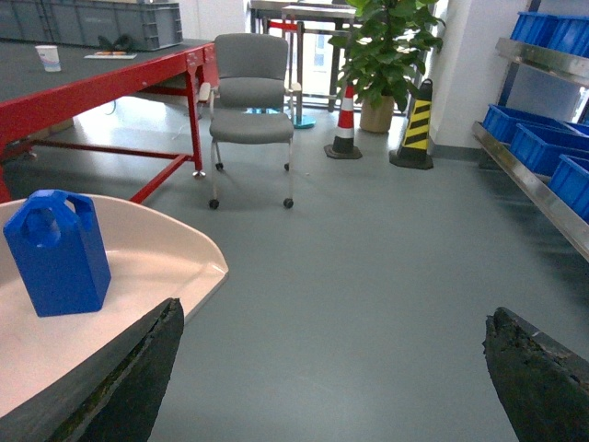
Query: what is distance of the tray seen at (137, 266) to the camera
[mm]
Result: Roughly 315 millimeters from the viewpoint.
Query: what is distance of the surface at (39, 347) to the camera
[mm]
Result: Roughly 248 millimeters from the viewpoint.
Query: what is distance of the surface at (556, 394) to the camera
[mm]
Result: Roughly 75 millimeters from the viewpoint.
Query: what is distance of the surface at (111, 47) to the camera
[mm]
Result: Roughly 1850 millimeters from the viewpoint.
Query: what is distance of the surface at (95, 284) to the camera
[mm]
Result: Roughly 264 millimeters from the viewpoint.
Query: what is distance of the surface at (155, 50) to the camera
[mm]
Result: Roughly 1997 millimeters from the viewpoint.
